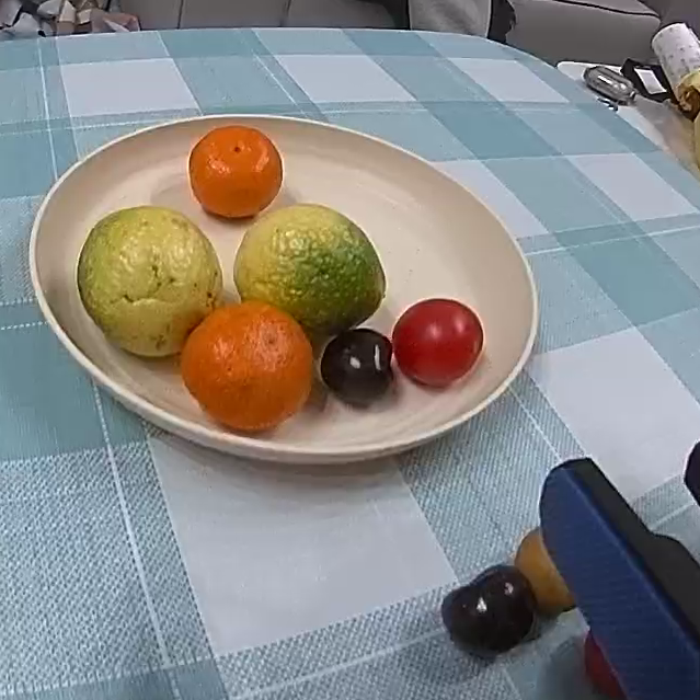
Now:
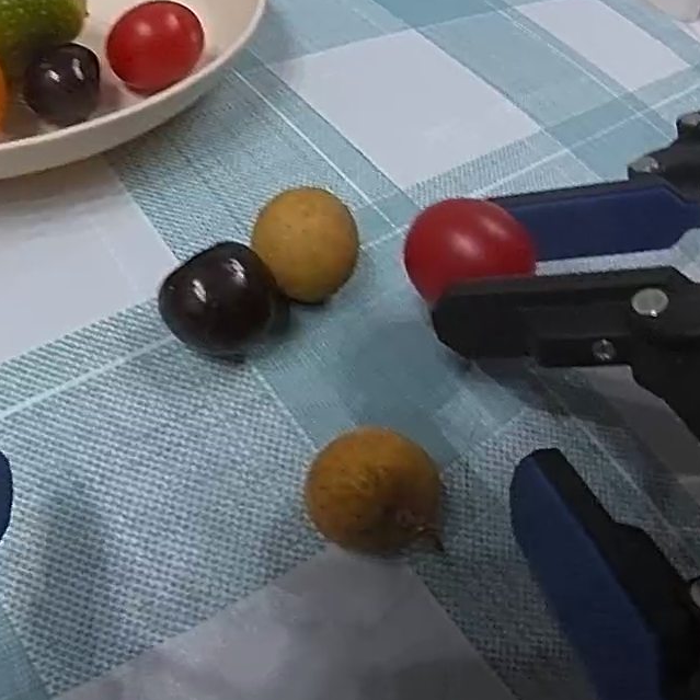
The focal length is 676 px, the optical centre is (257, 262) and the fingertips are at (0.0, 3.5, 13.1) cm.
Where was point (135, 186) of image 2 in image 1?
[413, 480]
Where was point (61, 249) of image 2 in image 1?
[348, 532]
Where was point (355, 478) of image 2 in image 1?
out of view
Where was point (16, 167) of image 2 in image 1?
[321, 456]
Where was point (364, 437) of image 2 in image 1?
out of view
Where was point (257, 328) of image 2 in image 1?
[518, 640]
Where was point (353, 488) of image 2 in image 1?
out of view
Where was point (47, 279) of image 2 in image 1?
[337, 562]
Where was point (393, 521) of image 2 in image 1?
out of view
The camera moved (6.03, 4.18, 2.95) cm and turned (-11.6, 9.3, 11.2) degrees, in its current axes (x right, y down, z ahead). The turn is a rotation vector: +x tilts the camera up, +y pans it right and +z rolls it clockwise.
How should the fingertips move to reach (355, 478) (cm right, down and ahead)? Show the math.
In image 1: out of view, so can't triangulate
Estimated depth: about 12.0 cm
Right of the camera: about 1.8 cm
Down from the camera: about 4.0 cm
Offset = (right, down, depth) - fingertips = (1.8, 4.0, 12.0) - (0.0, 3.5, 13.1) = (1.8, 0.5, -1.1) cm
If I closed now, would that point be between the fingertips? yes
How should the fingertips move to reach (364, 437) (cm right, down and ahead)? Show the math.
In image 1: out of view, so can't triangulate
Estimated depth: about 12.7 cm
Right of the camera = (x - centre x) * depth / focal length = (364 - 257) * 12.7 / 676 = 2.0 cm
Down from the camera = (y - centre y) * depth / focal length = (437 - 262) * 12.7 / 676 = 3.3 cm
Offset = (right, down, depth) - fingertips = (2.0, 3.3, 12.7) - (0.0, 3.5, 13.1) = (2.0, -0.2, -0.4) cm
If I closed now, would that point be between the fingertips? maybe
